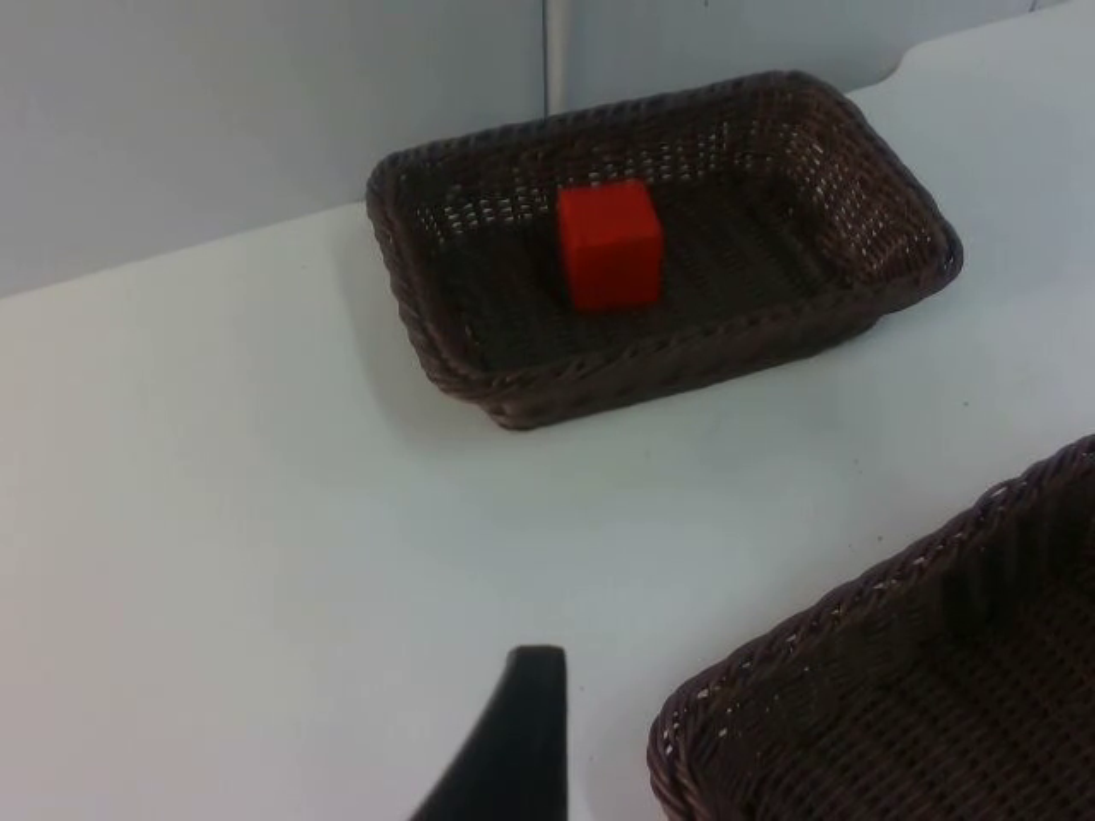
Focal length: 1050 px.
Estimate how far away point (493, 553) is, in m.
0.526
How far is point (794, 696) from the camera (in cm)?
44.2
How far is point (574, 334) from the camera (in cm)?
59.1
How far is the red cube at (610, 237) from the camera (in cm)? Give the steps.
True size ≈ 6.8 cm
Opposite edges: (605, 186), (619, 308)
Apparent size = √((619 - 605)² + (308 - 186)²) = 123 px
Distance = focal length × true size / apparent size = 1050 × 6.8 / 123 = 58.0 cm
